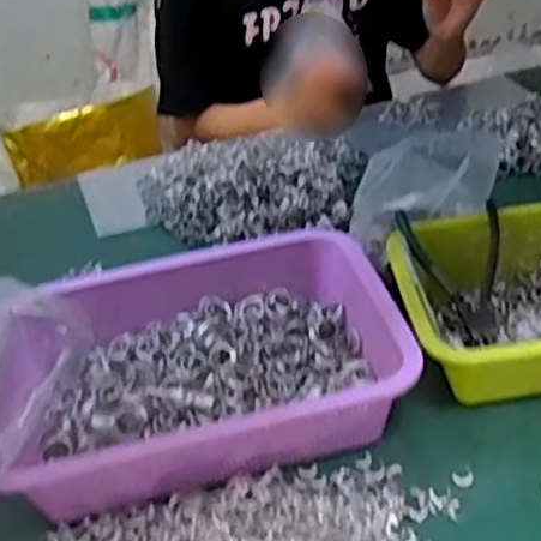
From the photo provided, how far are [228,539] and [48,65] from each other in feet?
5.025

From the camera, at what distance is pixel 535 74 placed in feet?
3.601

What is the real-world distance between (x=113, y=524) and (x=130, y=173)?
1.826 feet

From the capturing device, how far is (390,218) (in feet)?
2.235

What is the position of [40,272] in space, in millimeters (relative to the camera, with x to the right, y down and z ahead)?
(-241, 3, 826)

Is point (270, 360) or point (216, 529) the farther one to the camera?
point (270, 360)

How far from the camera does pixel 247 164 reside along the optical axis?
0.832 meters

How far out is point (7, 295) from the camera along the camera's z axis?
53.4 centimetres

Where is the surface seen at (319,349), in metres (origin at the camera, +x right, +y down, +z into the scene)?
(0.039, 0.063, 0.607)

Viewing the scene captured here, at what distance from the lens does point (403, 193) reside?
2.176 feet

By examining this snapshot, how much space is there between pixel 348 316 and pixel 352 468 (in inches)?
5.41

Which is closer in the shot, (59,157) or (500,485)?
(500,485)

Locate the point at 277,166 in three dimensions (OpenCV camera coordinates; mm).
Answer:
(8, -110, 827)

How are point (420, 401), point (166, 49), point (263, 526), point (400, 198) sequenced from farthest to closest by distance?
1. point (166, 49)
2. point (400, 198)
3. point (420, 401)
4. point (263, 526)

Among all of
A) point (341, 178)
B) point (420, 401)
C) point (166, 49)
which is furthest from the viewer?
point (166, 49)

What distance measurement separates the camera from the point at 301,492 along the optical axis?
0.532 m

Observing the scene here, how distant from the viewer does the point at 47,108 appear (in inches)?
65.84

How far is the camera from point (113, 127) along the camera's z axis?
1.520 m

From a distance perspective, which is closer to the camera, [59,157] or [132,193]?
[132,193]

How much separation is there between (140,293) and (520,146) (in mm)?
486

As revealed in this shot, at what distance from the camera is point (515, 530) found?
47.7cm

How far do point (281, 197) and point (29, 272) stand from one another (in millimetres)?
277

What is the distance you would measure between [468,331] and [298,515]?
0.716 ft
